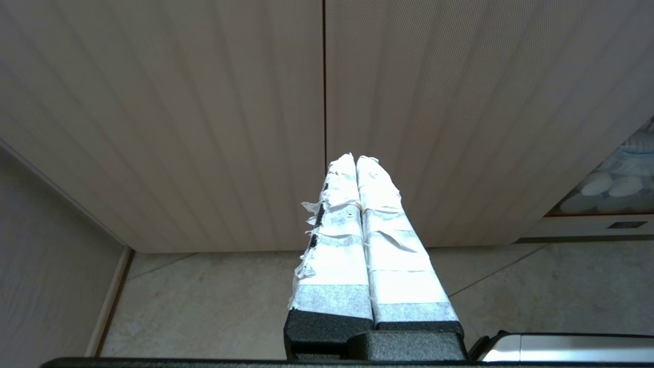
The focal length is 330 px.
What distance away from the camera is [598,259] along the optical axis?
79.3cm

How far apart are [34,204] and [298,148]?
0.461 metres

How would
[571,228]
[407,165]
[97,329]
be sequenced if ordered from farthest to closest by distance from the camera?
[571,228]
[97,329]
[407,165]

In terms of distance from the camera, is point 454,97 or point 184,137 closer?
point 454,97

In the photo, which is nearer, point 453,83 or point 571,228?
point 453,83

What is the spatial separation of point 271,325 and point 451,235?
0.431 m

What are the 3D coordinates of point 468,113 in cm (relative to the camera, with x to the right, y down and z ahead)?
(17.3, -9.4, 40.8)

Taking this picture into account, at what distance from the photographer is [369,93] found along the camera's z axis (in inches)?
14.81

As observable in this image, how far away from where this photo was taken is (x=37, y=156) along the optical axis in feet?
1.525

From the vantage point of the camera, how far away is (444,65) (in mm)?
348

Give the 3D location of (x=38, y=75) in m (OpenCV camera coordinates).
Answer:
(-0.307, -0.122, 0.351)

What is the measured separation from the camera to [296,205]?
0.585m

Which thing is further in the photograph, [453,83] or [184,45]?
[453,83]

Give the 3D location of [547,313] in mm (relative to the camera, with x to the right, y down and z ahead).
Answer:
(482, 271, 723)

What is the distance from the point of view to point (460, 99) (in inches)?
15.30

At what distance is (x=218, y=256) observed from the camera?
2.640 feet

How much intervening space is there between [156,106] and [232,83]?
100 millimetres

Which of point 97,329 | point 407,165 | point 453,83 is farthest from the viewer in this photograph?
point 97,329

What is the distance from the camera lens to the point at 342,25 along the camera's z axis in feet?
1.007

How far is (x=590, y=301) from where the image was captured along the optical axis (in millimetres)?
736

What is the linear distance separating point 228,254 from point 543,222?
73.0 cm

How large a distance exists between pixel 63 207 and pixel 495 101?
2.372ft

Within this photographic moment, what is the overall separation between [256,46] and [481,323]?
0.704 metres
